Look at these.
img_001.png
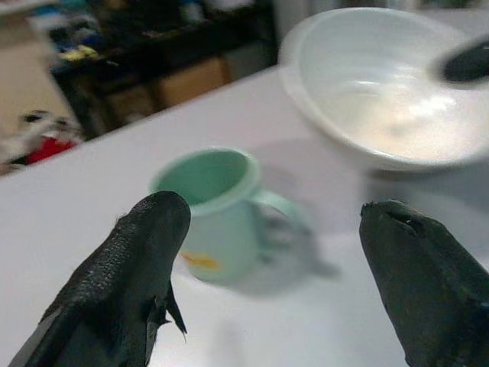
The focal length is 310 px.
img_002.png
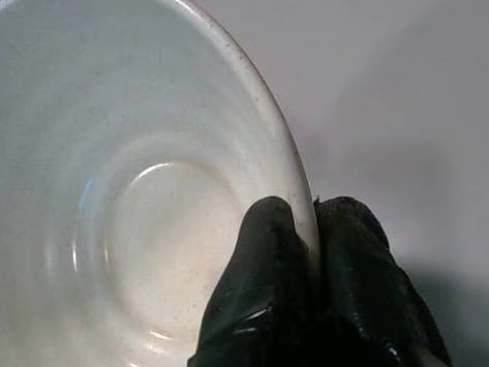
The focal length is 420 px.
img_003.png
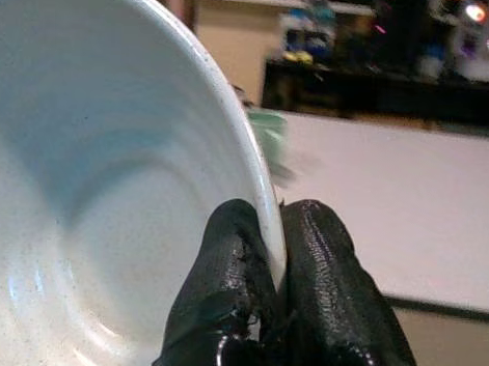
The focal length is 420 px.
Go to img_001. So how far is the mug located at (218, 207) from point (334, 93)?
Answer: roughly 14.9cm
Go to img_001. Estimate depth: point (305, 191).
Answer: roughly 33.3cm
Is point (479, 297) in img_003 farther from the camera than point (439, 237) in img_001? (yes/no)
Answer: yes
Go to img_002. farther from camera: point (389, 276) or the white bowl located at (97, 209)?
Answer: the white bowl located at (97, 209)
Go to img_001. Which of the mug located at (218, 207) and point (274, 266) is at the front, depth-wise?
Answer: the mug located at (218, 207)
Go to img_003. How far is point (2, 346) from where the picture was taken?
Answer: roughly 14.2cm
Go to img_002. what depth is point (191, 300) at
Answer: roughly 14.6cm
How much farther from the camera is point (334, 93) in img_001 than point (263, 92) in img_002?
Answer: 19.6cm
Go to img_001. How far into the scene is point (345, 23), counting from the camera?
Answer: roughly 26.4cm
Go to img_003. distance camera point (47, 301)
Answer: roughly 14.6cm
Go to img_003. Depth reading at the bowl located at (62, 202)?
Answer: roughly 14.8cm
